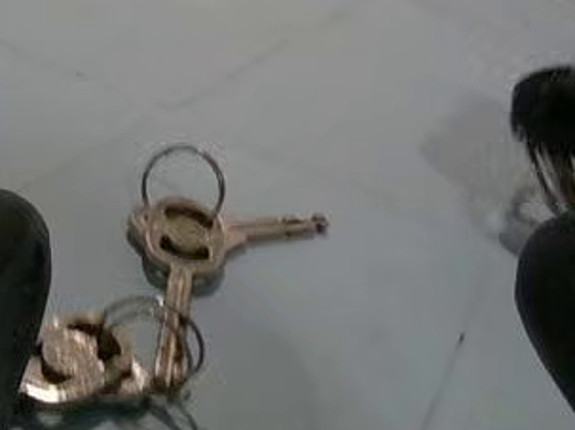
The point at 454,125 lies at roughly 31.5 cm from the camera.
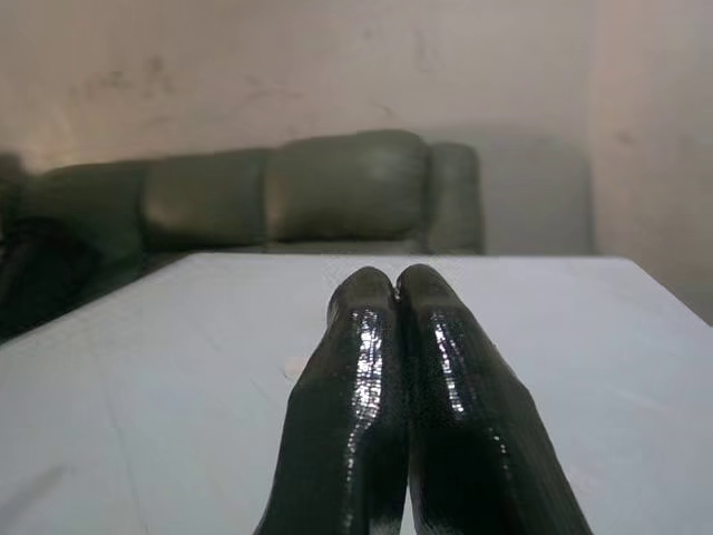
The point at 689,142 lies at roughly 80.0 cm from the camera.
